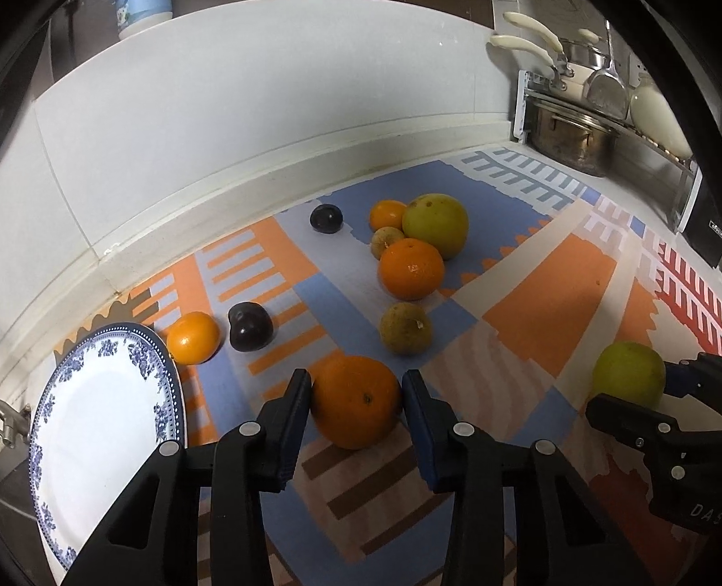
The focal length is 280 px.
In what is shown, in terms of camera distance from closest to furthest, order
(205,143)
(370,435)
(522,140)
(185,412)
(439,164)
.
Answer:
(370,435) → (185,412) → (205,143) → (439,164) → (522,140)

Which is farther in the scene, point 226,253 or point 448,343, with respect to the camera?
point 226,253

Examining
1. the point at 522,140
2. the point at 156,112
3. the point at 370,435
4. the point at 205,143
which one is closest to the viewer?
the point at 370,435

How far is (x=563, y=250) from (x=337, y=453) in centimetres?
24.8

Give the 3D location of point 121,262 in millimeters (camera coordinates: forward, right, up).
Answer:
(207, -244, 35)

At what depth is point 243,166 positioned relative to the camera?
254 mm

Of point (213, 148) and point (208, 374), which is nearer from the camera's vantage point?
point (208, 374)

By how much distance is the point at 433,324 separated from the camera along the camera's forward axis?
165 millimetres

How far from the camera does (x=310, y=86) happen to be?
239mm

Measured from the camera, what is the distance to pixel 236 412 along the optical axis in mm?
132

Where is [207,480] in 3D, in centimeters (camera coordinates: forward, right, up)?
(5.9, -4.5, -5.4)

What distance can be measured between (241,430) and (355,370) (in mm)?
53

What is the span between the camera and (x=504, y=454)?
0.066 metres

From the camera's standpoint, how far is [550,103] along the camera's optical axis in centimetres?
33.3

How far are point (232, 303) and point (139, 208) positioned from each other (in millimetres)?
157

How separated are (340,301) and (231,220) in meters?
0.169

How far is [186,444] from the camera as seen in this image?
0.350ft

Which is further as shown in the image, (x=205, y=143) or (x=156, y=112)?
(x=205, y=143)

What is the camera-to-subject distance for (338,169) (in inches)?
12.13

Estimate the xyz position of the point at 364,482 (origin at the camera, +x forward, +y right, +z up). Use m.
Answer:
(0.105, 0.002, -0.085)

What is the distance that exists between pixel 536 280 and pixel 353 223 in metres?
0.164

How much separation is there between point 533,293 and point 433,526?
0.163m

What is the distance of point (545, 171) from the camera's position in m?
0.339
